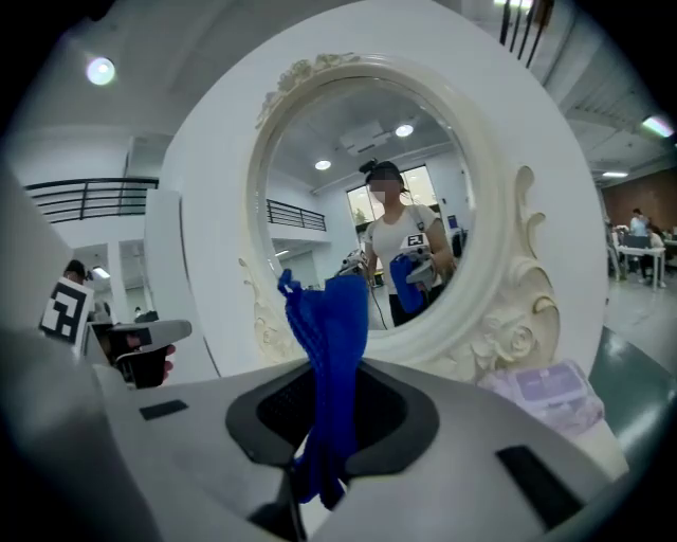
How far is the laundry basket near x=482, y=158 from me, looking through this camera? No laundry basket in view, so I can't say.
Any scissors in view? no
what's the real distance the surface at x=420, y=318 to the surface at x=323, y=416 8.2 inches
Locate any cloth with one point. x=332, y=348
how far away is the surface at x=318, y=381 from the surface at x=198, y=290 40.2 inches
